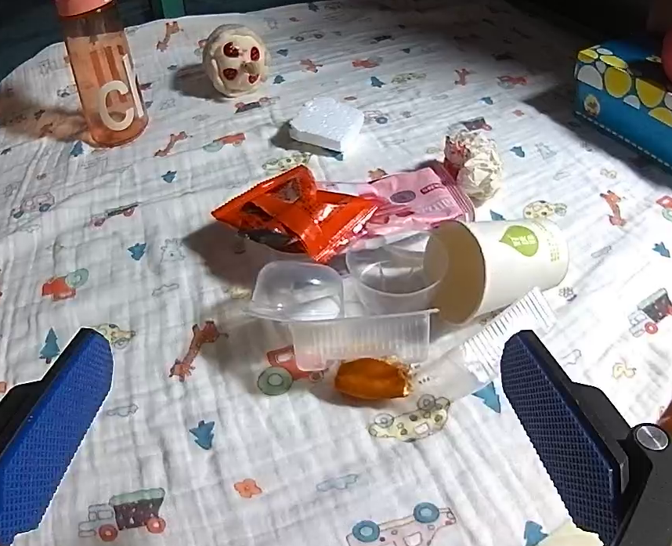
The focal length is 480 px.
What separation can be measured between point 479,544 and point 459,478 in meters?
0.041

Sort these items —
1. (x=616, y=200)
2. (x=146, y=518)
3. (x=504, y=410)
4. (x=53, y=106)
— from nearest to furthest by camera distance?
(x=146, y=518), (x=504, y=410), (x=616, y=200), (x=53, y=106)

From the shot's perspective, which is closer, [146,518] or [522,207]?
[146,518]

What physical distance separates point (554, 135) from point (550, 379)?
0.458 meters

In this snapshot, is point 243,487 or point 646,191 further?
point 646,191

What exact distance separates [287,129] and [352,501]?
1.235 feet

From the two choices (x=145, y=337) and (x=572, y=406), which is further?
(x=145, y=337)

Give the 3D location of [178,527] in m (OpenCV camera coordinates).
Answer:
(-0.083, 0.144, 0.230)

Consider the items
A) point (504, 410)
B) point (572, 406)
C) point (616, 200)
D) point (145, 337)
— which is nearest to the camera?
point (572, 406)

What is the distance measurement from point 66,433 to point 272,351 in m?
0.227

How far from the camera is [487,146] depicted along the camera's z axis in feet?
1.279

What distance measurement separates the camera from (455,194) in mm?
380

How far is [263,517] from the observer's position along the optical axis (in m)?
0.236

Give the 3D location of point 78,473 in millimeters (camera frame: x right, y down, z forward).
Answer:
(-152, 129, 247)

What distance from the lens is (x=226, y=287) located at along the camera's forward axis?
1.150 feet

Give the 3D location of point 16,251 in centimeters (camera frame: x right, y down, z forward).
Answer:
(-29.6, -1.0, 37.9)

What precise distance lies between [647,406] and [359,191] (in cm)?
26.6

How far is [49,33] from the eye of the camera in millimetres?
565

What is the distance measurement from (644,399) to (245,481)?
0.248 metres

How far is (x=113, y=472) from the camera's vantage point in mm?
249

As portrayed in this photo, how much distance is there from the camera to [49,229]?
1.299 ft

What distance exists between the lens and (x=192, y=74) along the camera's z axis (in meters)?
0.610

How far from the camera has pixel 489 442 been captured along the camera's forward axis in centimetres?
25.7
